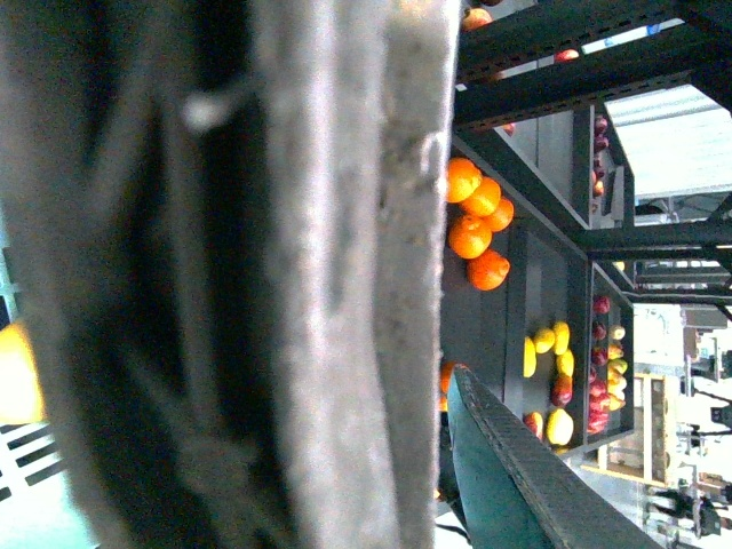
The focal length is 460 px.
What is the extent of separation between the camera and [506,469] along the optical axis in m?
0.070

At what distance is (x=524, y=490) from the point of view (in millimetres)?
66

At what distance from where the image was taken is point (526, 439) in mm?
80

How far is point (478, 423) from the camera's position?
3.07 inches

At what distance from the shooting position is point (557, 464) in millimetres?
74

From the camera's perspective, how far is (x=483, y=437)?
0.075m

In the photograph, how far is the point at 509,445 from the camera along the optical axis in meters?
0.073
